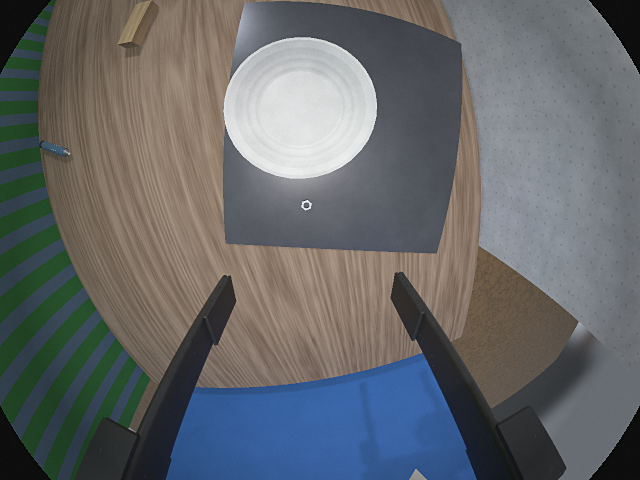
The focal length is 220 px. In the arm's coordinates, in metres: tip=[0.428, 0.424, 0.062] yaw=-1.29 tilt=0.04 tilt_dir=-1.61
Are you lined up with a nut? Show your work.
Nut: at (308, 207)
Going straight down, the gripper lands at: (306, 214)
Gap right in the image: about 0.002 m
Gap up in the image: about 0.009 m
Image right, in the arm's axes = (cos(yaw), sin(yaw)) = (cos(-1.29), sin(-1.29)) = (0.277, -0.961)
Image up, in the arm's axes = (-sin(yaw), cos(yaw)) = (0.961, 0.277)
Move = gap right * image right + gap up * image up = 0.002 * (0.277, -0.961) + 0.009 * (0.961, 0.277) = (0.009, 0.001) m
Goal = tip + move = (0.428, 0.424) + (0.009, 0.001) = (0.437, 0.425) m
Length of the move = sqrt(0.009^2 + 0.001^2) = 0.009 m
Lined up (within 0.02 m)? 0.009 < 0.02, so yes
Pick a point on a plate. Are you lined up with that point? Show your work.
Plate: at (300, 108)
Going straight down, the gripper lands at: (306, 214)
Gap right in the image: about -0.005 m
Gap up in the image: about 0.110 m
Image right, in the arm's axes = (cos(yaw), sin(yaw)) = (cos(-1.29), sin(-1.29)) = (0.277, -0.961)
Image up, in the arm's axes = (-sin(yaw), cos(yaw)) = (0.961, 0.277)
Move = gap right * image right + gap up * image up = -0.005 * (0.277, -0.961) + 0.110 * (0.961, 0.277) = (0.104, 0.035) m
Goal = tip + move = (0.428, 0.424) + (0.104, 0.035) = (0.532, 0.459) m
Length of the move = sqrt(0.104^2 + 0.035^2) = 0.110 m
Lined up (within 0.02 m)? 0.110 >= 0.02, so no
